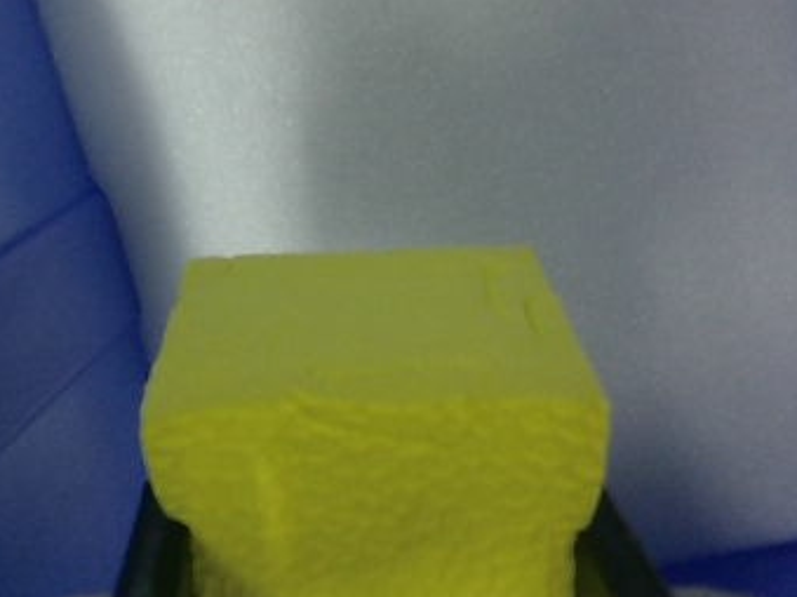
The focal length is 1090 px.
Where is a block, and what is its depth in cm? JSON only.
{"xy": [372, 485], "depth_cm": 14.5}
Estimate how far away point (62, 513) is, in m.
0.206
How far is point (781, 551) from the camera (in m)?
0.248
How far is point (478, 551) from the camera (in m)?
0.147
